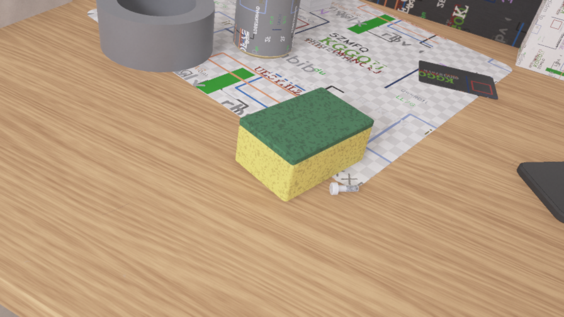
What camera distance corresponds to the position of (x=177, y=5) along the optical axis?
51.5 cm

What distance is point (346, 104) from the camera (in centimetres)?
38.7

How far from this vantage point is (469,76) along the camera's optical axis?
551mm

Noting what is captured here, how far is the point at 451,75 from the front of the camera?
1.793 ft

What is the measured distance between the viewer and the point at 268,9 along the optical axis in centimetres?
47.7

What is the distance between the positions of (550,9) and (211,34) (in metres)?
0.382

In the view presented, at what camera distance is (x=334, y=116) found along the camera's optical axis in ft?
1.215

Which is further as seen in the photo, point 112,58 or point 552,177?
point 112,58

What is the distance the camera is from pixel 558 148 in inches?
18.09

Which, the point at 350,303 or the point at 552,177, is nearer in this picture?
the point at 350,303

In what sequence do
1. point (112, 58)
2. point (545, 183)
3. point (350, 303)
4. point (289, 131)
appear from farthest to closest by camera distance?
point (112, 58), point (545, 183), point (289, 131), point (350, 303)

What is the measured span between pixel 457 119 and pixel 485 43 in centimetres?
22.2

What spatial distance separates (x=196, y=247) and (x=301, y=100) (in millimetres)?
145

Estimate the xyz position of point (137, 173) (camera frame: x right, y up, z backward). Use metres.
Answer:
(-0.104, -0.011, -0.350)

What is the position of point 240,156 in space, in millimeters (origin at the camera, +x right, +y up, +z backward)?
(-32, 2, -367)

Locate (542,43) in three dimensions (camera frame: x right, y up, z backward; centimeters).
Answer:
(30.7, 13.6, -56.9)

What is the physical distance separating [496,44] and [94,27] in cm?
50.1

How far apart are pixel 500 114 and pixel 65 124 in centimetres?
41.0

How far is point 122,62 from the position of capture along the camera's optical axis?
46.1cm

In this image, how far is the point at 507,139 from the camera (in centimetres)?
45.9

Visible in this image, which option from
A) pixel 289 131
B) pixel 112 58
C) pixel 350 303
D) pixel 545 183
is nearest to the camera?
pixel 350 303

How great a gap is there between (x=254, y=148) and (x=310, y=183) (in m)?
0.048
